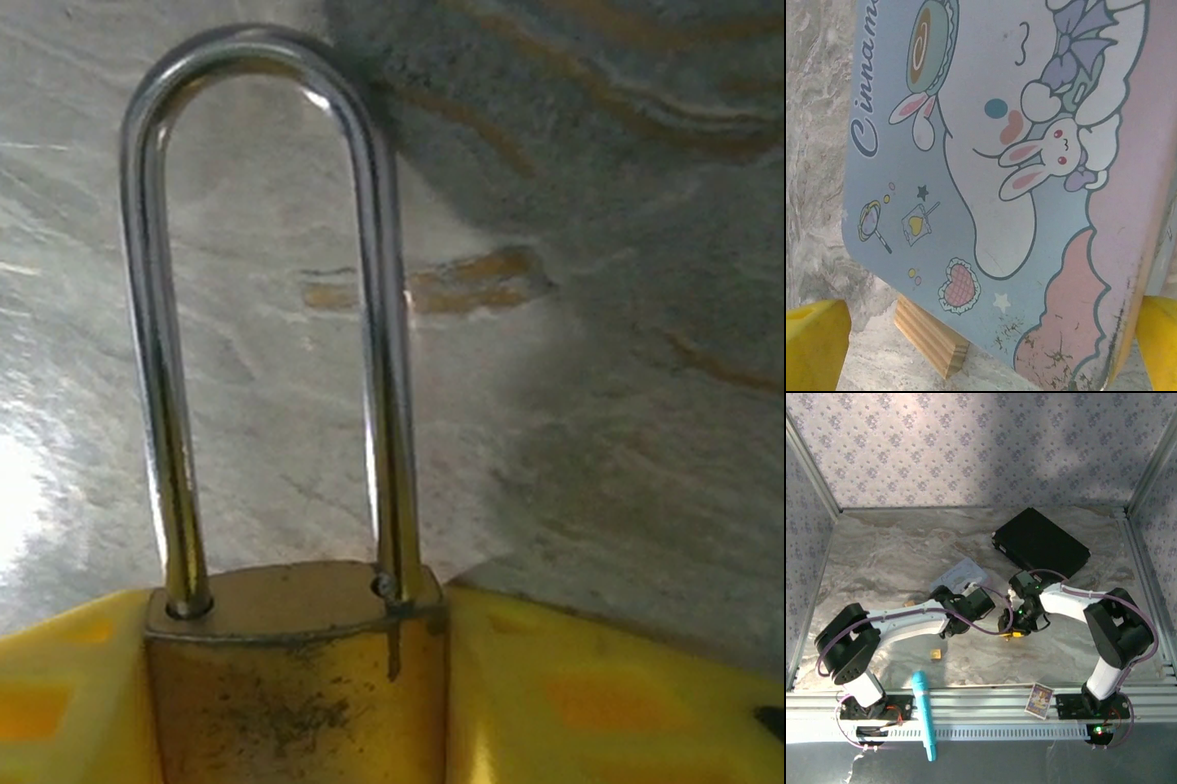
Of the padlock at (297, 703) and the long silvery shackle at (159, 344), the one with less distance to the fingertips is the padlock.
